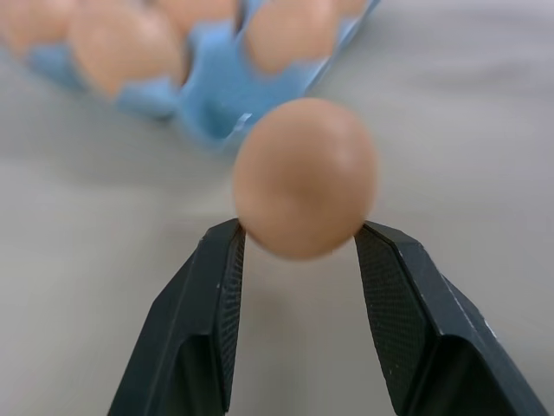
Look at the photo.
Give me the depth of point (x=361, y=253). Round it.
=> 9 cm
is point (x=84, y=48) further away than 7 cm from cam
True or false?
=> True
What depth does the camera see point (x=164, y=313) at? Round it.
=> 6 cm
